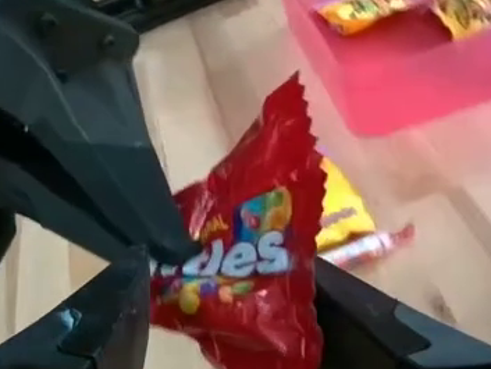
State whether the yellow packet near (472, 11) appears left or right of the gripper.
right
in gripper frame, up/down to the yellow packet near (472, 11)? I need it in meters.
up by 0.064
Forward gap along the gripper's pointing direction between gripper tips and the yellow packet near (472, 11)? I need it in meters.
0.248
